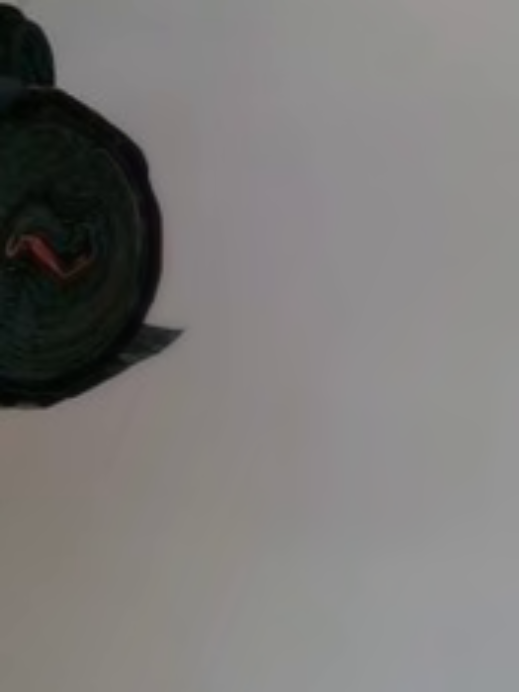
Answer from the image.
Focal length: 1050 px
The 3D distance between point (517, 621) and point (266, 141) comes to 24.9cm.
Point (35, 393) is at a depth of 14.0cm.
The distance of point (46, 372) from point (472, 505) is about 28.5cm.
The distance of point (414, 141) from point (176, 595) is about 22.5cm.
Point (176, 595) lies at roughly 41.5cm from the camera.
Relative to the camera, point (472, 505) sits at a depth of 39.9cm.
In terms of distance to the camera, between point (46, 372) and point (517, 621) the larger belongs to point (517, 621).
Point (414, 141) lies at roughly 48.0cm from the camera.
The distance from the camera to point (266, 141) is 50.3cm.
